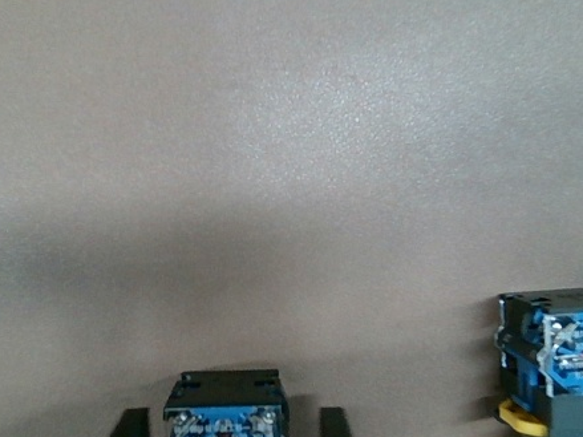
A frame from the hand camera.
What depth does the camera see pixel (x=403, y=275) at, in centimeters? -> I'd estimate 16.5 centimeters.
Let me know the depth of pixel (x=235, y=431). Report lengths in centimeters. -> Around 13.5 centimeters.
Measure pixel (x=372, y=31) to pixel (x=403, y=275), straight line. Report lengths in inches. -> My estimate is 3.0 inches.
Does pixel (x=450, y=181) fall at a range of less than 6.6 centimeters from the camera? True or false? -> False.
